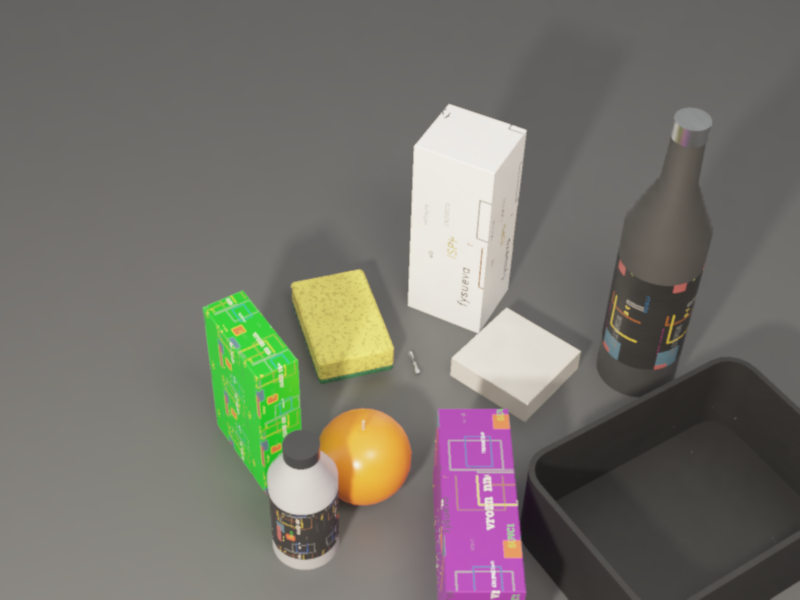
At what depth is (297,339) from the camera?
4.170ft

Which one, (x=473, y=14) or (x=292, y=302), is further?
(x=473, y=14)

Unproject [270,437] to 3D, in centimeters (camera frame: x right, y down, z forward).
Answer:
(-10.9, 11.5, 109.0)

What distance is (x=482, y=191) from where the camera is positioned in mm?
1154

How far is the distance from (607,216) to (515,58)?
299 millimetres

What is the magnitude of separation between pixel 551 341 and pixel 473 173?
196 millimetres

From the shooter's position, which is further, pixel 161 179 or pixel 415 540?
pixel 161 179

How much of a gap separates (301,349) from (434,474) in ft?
0.689

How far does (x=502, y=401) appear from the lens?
121.0 cm

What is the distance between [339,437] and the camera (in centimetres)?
109.7

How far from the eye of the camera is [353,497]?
43.30 inches

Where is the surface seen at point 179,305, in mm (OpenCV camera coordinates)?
(-220, 5, 1299)

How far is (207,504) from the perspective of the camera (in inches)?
44.63

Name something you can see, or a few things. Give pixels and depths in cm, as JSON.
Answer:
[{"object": "box", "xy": [476, 507], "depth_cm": 101.7}, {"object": "bottle", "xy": [303, 502], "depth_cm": 102.3}]

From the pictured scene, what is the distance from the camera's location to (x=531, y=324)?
1256 millimetres

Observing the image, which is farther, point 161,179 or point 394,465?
point 161,179

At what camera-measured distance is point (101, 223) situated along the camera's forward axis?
1380 millimetres

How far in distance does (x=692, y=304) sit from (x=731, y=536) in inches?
8.08
